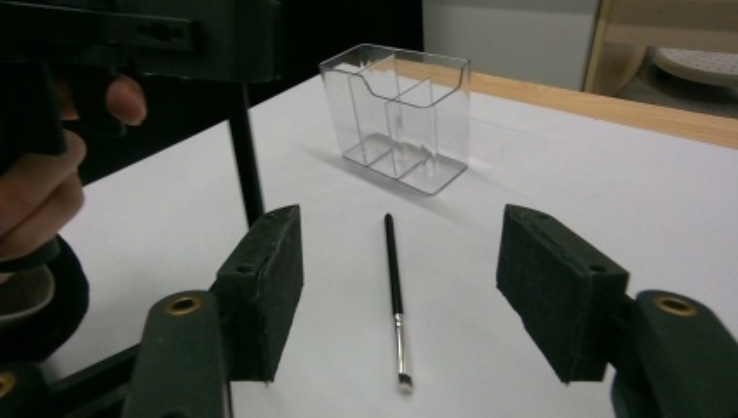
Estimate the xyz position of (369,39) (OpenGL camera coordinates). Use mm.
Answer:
(6, 572, -1275)

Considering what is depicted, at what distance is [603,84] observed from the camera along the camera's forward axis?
1.436m

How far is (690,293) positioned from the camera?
228mm

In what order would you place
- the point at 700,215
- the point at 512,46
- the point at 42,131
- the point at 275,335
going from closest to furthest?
the point at 275,335
the point at 42,131
the point at 700,215
the point at 512,46

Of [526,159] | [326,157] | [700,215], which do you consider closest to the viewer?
[700,215]

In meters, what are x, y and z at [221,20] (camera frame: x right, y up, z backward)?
(-0.040, 0.052, -0.104)

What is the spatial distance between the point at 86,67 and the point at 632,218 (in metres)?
0.339

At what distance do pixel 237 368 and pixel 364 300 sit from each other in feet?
0.638

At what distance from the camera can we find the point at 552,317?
0.080m

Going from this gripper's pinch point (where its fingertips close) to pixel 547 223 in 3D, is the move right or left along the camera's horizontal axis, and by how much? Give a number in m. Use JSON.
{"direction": "right", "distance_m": 0.034}

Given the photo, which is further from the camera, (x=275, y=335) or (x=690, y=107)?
(x=690, y=107)

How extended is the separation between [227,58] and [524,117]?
1.237ft

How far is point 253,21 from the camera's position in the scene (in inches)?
4.17

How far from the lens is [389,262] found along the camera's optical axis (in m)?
0.281

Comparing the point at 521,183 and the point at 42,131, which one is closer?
the point at 42,131

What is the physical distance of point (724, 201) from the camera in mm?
278

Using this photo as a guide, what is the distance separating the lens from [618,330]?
6.9 centimetres

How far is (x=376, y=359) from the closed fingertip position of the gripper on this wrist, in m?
0.143

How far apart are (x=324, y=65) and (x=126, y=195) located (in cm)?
26.9

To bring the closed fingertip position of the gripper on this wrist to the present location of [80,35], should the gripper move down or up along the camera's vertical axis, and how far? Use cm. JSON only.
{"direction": "up", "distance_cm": 5.3}

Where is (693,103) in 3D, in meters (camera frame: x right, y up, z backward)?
(1.263, 0.408, -1.458)

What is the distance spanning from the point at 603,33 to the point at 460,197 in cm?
129.6

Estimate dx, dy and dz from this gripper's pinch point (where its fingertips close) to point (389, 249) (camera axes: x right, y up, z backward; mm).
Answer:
(7, -25, -177)

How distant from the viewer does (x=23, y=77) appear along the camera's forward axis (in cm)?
11.8

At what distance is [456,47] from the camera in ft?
5.133

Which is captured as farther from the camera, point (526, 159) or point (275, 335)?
point (526, 159)
